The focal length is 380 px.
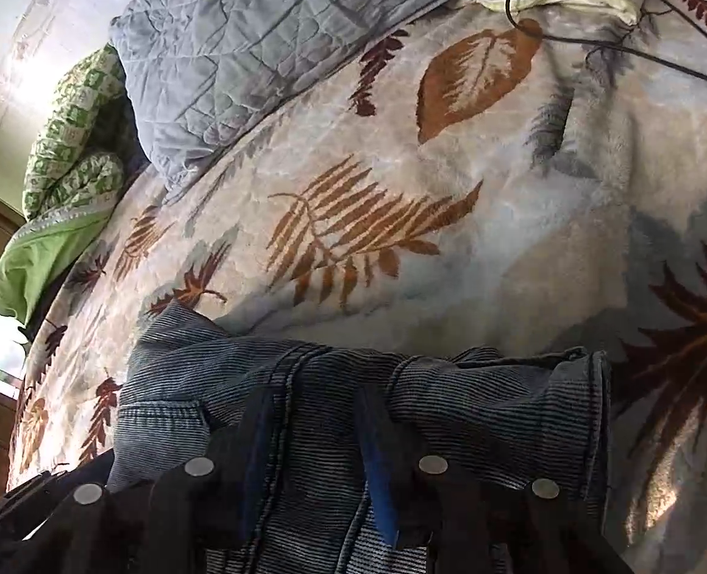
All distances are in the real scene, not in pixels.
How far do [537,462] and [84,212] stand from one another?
718mm

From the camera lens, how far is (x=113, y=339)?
36.9 cm

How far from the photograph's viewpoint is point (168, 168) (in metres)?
0.456

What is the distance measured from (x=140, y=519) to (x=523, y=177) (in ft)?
0.610

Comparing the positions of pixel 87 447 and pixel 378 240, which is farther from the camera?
pixel 87 447

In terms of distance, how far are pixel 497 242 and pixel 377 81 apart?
0.812 feet

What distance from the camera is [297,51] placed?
0.349 m

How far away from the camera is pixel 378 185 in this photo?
0.250m

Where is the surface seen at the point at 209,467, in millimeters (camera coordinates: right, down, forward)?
(-32, 41, 73)

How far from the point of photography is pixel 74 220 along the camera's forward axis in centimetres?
52.6

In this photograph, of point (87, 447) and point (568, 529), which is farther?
point (87, 447)

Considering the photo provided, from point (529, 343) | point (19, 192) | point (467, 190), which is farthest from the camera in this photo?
point (19, 192)

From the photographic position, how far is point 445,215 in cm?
19.9

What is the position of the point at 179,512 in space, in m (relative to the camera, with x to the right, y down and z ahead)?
(-0.033, 0.044, 0.057)

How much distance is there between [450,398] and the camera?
0.111 meters

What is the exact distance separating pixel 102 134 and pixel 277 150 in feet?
1.674

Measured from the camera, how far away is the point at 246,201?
34.5 centimetres

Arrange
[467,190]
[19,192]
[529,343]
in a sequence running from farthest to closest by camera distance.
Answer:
[19,192]
[467,190]
[529,343]

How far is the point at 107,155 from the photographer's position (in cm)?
55.9

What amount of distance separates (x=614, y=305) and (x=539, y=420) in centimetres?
6.0

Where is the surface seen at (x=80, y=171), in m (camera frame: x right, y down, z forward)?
(-0.508, -0.226, 0.545)

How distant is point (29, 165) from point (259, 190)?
23.63 inches

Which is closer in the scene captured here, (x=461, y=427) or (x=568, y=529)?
(x=568, y=529)
